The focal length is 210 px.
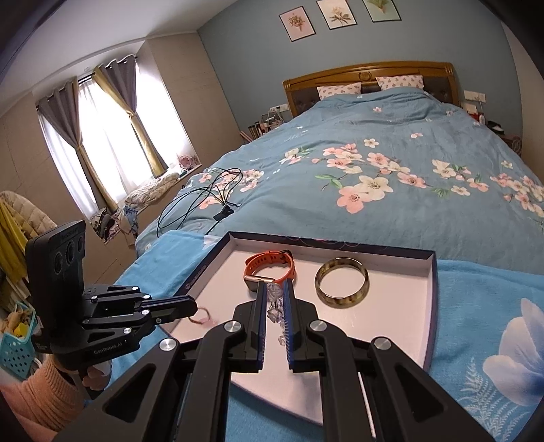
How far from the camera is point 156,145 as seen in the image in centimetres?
207.9

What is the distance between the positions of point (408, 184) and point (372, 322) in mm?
412

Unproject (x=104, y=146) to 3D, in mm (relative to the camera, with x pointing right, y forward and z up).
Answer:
(-1882, 1596, 990)

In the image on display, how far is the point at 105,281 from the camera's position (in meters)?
1.531

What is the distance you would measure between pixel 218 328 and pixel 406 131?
1.108 m

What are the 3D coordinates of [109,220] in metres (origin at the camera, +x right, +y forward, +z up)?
(-1.623, 1.605, 0.153)

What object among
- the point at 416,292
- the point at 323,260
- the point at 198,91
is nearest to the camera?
the point at 416,292

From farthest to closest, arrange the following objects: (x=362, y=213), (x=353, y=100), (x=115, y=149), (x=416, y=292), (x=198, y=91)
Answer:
1. (x=198, y=91)
2. (x=115, y=149)
3. (x=353, y=100)
4. (x=362, y=213)
5. (x=416, y=292)

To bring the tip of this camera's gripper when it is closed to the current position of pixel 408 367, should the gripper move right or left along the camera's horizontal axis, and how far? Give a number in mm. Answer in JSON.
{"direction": "right", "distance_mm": 45}

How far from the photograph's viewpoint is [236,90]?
2.247 meters

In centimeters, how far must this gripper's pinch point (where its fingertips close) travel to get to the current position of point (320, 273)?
12.3

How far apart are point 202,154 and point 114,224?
132.1 cm

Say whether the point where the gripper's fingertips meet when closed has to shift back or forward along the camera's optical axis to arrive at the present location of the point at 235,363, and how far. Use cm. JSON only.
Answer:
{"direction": "back", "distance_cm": 6.5}

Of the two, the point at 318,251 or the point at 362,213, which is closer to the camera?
the point at 318,251

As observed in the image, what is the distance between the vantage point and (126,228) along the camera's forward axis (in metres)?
1.692

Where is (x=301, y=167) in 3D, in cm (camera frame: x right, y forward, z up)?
(8.5, 59.7, 20.3)

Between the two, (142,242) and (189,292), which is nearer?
(189,292)

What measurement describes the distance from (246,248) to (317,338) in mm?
264

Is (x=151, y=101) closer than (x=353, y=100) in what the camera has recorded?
No

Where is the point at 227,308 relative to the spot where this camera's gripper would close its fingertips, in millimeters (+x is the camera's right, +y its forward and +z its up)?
(-60, 124, -57)

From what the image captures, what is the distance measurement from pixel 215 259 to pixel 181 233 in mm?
204

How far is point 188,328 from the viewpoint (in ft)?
0.799

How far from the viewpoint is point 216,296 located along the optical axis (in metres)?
0.275

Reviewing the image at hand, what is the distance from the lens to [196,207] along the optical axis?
31.68 inches

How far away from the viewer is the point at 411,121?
900 millimetres

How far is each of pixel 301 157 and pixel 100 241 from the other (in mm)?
1939

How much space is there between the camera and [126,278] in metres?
0.393
